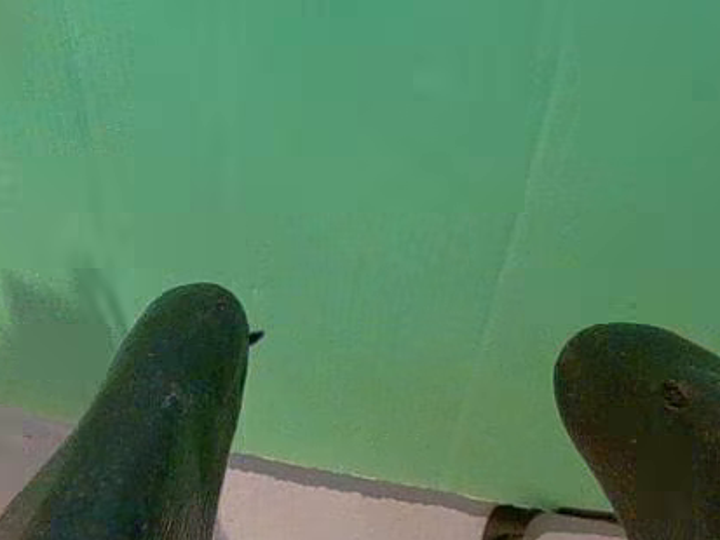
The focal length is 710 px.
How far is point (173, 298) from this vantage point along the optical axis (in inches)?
3.66

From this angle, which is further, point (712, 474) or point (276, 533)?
point (276, 533)

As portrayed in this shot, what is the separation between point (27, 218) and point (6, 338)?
0.063m

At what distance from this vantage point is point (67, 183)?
0.204 m

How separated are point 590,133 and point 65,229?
0.154 m

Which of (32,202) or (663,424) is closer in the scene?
(663,424)

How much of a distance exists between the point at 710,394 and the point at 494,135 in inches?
4.29

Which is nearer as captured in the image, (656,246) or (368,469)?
(656,246)

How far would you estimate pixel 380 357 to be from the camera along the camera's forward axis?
0.228 meters

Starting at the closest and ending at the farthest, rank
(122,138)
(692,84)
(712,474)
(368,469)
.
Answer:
(712,474) < (692,84) < (122,138) < (368,469)

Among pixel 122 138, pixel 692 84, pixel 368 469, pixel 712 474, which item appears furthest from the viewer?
pixel 368 469

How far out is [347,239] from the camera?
20.0cm

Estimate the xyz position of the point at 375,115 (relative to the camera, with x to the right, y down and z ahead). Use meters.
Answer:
(0.004, -0.038, 0.174)

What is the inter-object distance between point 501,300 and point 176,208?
0.098 metres

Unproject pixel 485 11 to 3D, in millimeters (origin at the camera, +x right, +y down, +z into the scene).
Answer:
(27, -56, 153)

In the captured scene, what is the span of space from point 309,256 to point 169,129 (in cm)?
5.3

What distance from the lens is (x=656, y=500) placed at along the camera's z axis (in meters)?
0.078

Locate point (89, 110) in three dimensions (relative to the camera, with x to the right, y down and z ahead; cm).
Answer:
(-7.2, -4.2, 18.6)

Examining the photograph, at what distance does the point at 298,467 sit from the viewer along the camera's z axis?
279 mm

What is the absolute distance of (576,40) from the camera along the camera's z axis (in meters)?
0.154

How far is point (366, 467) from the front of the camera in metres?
0.270

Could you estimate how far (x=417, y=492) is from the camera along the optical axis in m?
0.278

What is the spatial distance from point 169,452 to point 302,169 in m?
0.130
